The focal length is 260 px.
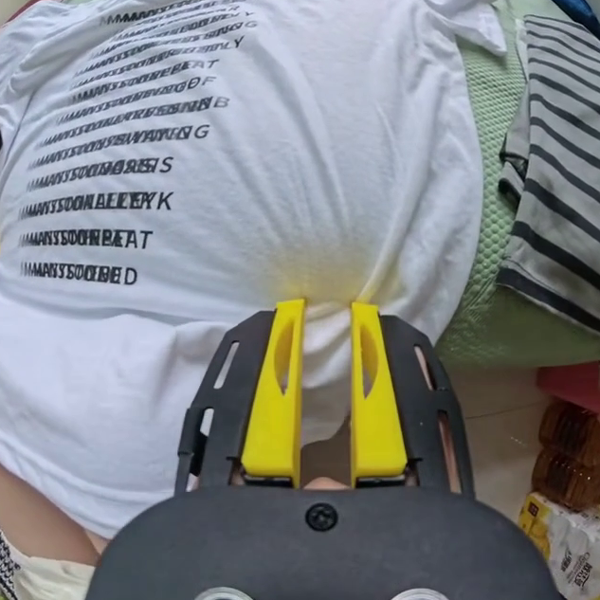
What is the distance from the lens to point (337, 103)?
13.2 cm

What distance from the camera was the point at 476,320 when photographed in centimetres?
15.5

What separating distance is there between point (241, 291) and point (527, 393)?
2.917 ft

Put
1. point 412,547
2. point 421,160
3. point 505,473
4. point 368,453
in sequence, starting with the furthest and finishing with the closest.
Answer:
point 505,473
point 421,160
point 368,453
point 412,547

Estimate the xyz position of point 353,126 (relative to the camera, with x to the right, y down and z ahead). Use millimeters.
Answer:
(28, -101, 132)

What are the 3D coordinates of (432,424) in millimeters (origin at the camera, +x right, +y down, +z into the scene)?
(36, 34, 61)

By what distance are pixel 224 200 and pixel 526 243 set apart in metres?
0.189

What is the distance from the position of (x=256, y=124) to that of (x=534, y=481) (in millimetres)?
1161

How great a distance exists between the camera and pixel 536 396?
56.9 cm

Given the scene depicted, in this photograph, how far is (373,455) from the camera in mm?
57

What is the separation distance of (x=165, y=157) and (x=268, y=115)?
0.068m

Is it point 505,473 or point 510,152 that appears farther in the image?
point 505,473

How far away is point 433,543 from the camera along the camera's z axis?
3.2 centimetres

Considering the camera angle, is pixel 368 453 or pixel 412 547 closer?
pixel 412 547

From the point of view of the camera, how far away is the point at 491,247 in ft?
0.453

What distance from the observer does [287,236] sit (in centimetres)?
13.4

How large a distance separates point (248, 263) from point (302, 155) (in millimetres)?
66

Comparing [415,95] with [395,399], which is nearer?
[395,399]

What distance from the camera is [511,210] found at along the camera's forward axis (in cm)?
13.5

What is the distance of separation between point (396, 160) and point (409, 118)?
0.121 ft

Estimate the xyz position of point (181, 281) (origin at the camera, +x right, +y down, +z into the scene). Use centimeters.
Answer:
(-6.7, -1.1, 14.2)

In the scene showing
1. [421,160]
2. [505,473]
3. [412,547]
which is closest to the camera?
[412,547]

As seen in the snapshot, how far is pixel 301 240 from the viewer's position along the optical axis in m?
0.134
